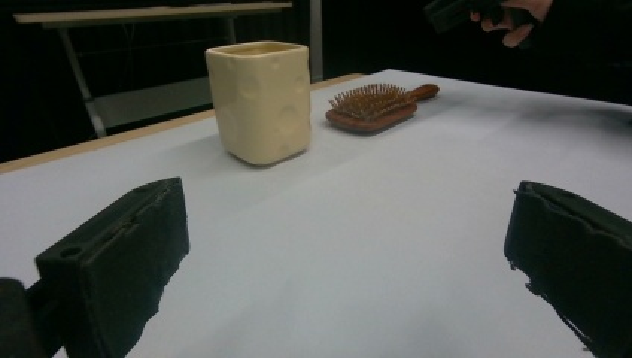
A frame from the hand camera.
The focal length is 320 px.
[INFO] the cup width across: 97 mm
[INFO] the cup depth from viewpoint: 299 mm
